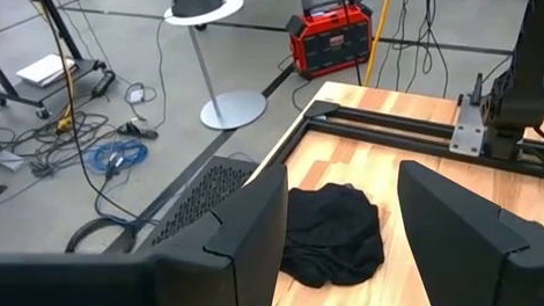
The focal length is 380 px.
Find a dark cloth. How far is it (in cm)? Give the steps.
Position in the image: (332, 250)
Endpoints: (332, 184), (332, 283)
Apparent size = 283 - 184 = 99 px
Real size ~ 14.8 cm
Depth = focal length * real size / apparent size = 380 * 14.8 / 99 = 56.8 cm
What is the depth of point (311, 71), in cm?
241.6
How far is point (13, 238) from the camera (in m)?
1.715
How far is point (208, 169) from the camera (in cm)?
107.1
